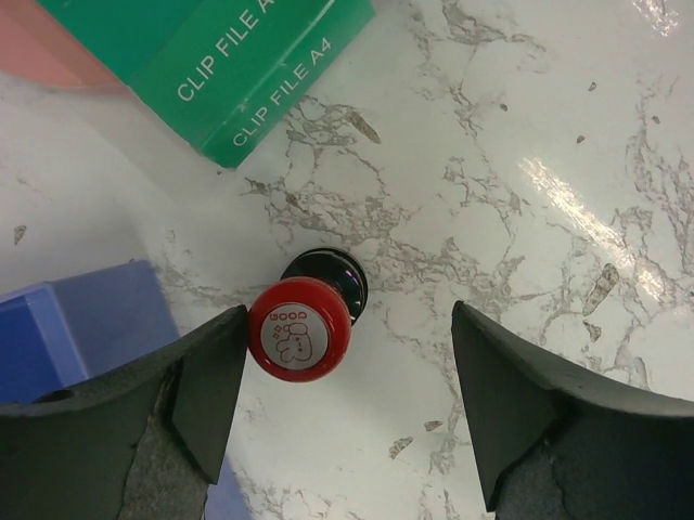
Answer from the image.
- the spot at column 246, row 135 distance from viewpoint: 16.6 centimetres.
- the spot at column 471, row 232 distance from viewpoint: 20.1 centimetres.
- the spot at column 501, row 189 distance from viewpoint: 19.7 centimetres.
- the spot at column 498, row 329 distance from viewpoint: 11.7 centimetres.
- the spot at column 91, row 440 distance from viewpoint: 6.1 centimetres.
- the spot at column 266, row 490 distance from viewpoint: 23.3 centimetres.
